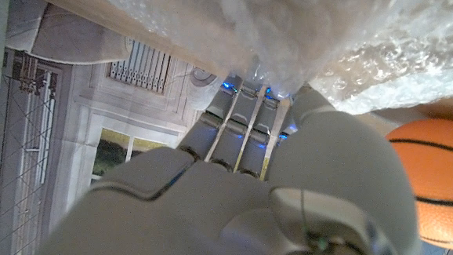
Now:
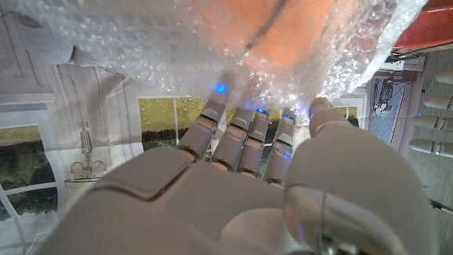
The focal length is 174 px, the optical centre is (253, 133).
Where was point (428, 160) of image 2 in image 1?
out of view
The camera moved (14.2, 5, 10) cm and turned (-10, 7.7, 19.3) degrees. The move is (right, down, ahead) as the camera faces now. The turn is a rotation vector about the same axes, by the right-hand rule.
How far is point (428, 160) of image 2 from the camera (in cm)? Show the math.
In image 1: out of view, so can't triangulate
Depth by eye: about 138.7 cm
